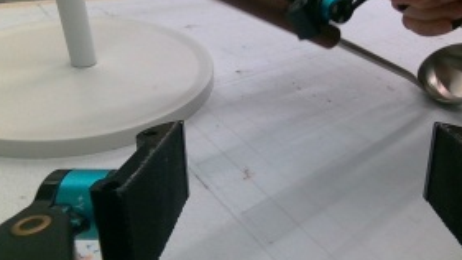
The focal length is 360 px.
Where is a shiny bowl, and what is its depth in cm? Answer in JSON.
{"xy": [457, 73], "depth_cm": 32.1}
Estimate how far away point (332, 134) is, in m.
0.265
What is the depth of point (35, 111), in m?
0.229
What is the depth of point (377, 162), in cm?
24.5
